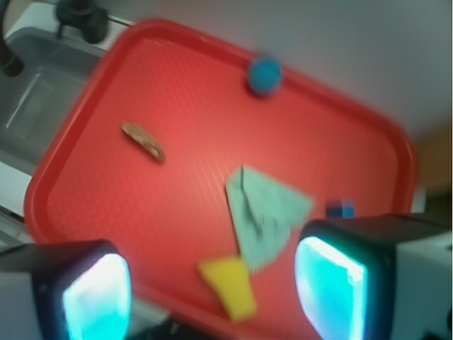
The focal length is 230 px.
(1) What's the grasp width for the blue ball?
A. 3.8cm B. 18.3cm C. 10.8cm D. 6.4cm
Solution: A
